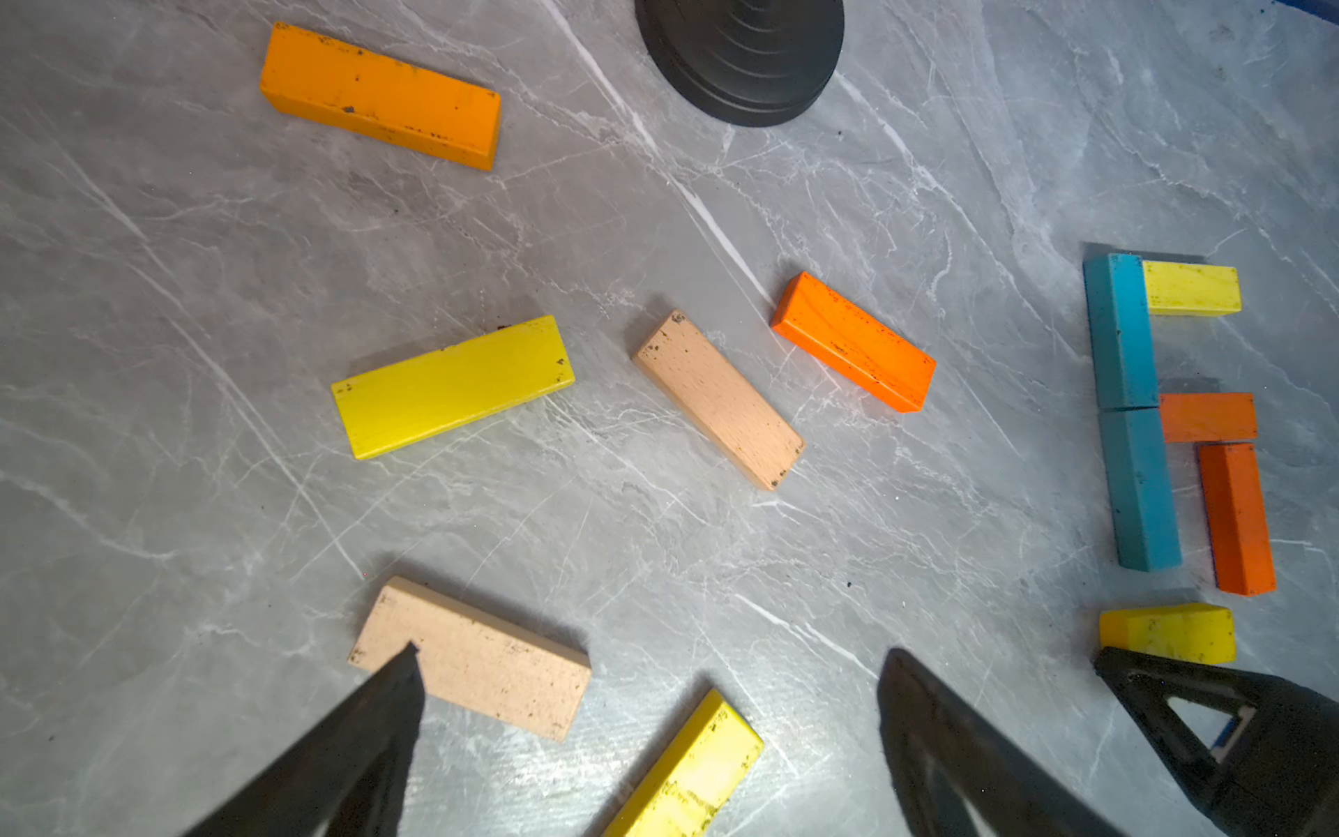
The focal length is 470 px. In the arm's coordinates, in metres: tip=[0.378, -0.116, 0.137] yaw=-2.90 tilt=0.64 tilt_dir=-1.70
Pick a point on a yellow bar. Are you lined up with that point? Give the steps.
Yellow bar: pixel (439, 390)
Going straight down, the gripper lands at: (586, 563)
Offset right in the picture ≈ -0.061 m
Offset up in the picture ≈ 0.070 m
Picture right, in the arm's axes = (cos(yaw), sin(yaw)) = (cos(-2.90), sin(-2.90)) = (-0.971, -0.239)
Picture up, in the arm's axes = (-sin(yaw), cos(yaw)) = (0.239, -0.971)
Move = offset right * picture right + offset up * picture up = -0.061 * (-0.971, -0.239) + 0.070 * (0.239, -0.971) = (0.076, -0.053) m
New position = tip + move = (0.378, -0.116) + (0.076, -0.053) = (0.454, -0.169) m
Length of the move = sqrt(0.076^2 + (-0.053)^2) = 0.093 m
Lined up (within 0.02 m)? 0.093 >= 0.02, so no
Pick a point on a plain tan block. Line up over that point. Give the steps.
Plain tan block: pixel (504, 672)
Going straight down, the gripper lands at: (586, 563)
Offset right in the picture ≈ -0.033 m
Offset up in the picture ≈ -0.035 m
Picture right, in the arm's axes = (cos(yaw), sin(yaw)) = (cos(-2.90), sin(-2.90)) = (-0.971, -0.239)
Picture up, in the arm's axes = (-sin(yaw), cos(yaw)) = (0.239, -0.971)
Move = offset right * picture right + offset up * picture up = -0.033 * (-0.971, -0.239) + (-0.035) * (0.239, -0.971) = (0.024, 0.042) m
New position = tip + move = (0.378, -0.116) + (0.024, 0.042) = (0.402, -0.074) m
Length of the move = sqrt(0.024^2 + 0.042^2) = 0.048 m
Lined up before moving (within 0.02 m)? 0.048 >= 0.02, so no
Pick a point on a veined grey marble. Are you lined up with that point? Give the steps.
Veined grey marble: pixel (239, 254)
Going straight down, the gripper lands at: (586, 563)
Offset right in the picture ≈ -0.140 m
Offset up in the picture ≈ 0.121 m
Picture right, in the arm's axes = (cos(yaw), sin(yaw)) = (cos(-2.90), sin(-2.90)) = (-0.971, -0.239)
Picture up, in the arm's axes = (-sin(yaw), cos(yaw)) = (0.239, -0.971)
Move = offset right * picture right + offset up * picture up = -0.140 * (-0.971, -0.239) + 0.121 * (0.239, -0.971) = (0.165, -0.084) m
New position = tip + move = (0.378, -0.116) + (0.165, -0.084) = (0.543, -0.200) m
Length of the move = sqrt(0.165^2 + (-0.084)^2) = 0.185 m
Lined up (within 0.02 m)? 0.185 >= 0.02, so no
